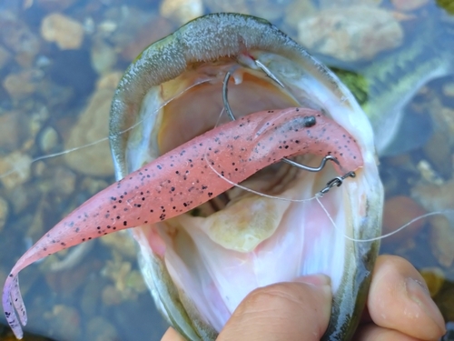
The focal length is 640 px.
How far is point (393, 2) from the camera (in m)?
0.35
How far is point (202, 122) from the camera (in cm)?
23.3
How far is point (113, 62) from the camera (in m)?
0.35
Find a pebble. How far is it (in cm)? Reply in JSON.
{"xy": [350, 32], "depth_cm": 33.2}
